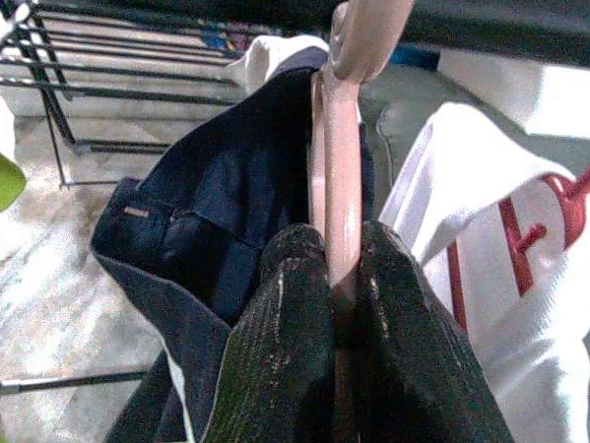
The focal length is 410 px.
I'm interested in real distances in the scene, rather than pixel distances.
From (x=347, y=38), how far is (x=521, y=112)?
768 mm

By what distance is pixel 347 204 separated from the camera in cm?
7.8

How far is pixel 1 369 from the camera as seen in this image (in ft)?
2.594

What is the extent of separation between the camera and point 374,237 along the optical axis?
0.081 metres

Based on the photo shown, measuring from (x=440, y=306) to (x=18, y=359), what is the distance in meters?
0.967

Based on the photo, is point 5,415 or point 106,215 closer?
point 106,215

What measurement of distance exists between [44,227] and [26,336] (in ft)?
1.019

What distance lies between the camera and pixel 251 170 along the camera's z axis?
6.45 inches

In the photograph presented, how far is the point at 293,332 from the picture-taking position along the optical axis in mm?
61

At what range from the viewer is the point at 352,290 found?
0.075m

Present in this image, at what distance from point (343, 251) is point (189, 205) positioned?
0.348 feet

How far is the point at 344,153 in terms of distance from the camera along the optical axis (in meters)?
0.081

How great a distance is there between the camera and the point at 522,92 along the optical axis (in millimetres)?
697

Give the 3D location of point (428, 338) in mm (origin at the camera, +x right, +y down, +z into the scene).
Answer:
(19, 17, 60)

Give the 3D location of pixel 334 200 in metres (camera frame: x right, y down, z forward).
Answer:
(0.008, -0.004, 0.079)

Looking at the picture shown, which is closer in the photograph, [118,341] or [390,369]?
[390,369]

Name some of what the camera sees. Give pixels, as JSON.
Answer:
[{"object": "pale pink plastic hanger", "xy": [346, 153]}]

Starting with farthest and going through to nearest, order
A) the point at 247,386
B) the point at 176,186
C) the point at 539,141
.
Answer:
the point at 539,141 > the point at 176,186 > the point at 247,386
